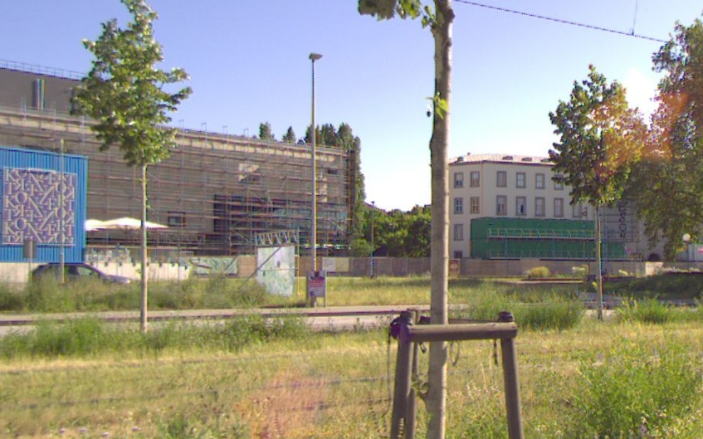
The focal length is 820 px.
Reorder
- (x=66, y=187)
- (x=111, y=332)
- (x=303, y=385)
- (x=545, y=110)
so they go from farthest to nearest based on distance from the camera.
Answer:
(x=66, y=187), (x=545, y=110), (x=111, y=332), (x=303, y=385)

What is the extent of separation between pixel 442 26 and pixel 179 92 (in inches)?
448

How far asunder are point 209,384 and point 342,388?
1.59 metres

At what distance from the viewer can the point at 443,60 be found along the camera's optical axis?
14.2 feet

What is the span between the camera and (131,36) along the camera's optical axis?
15.3 meters

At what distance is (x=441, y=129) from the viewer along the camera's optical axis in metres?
4.35

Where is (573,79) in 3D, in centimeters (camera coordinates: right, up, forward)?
(561, 343, 2015)

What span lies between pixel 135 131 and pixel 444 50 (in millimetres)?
11787

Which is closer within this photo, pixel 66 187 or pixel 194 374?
pixel 194 374

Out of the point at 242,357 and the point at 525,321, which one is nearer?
the point at 242,357

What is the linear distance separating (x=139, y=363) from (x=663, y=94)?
189 ft

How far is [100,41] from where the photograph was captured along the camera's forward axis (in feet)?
49.9

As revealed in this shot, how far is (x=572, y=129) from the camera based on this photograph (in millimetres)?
19771

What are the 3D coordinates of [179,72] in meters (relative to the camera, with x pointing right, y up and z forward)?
(-2.99, 2.54, 15.68)

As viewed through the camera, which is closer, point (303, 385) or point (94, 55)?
point (303, 385)

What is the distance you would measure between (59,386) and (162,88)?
7572mm

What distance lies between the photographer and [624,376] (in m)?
5.64

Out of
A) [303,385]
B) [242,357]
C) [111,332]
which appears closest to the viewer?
[303,385]

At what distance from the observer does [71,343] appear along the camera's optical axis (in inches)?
507

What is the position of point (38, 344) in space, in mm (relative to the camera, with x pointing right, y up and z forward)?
(-4464, -1779, 12968)

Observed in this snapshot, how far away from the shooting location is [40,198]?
55.4 metres

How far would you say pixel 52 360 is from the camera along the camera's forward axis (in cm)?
1146

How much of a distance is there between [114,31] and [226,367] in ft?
25.8
